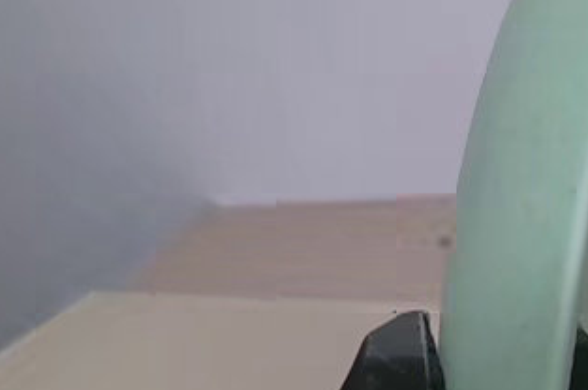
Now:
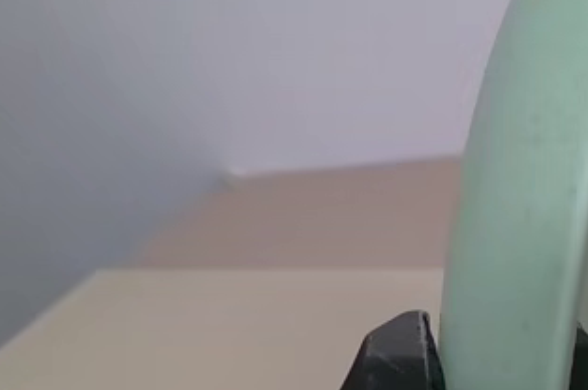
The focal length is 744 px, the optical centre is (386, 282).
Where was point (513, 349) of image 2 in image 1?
moved
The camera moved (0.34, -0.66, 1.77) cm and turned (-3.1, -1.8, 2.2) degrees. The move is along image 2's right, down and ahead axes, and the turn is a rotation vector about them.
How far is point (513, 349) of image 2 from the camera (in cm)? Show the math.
Match in image 1: it moved, so can't triangulate
Estimated depth ≈ 6.5 cm
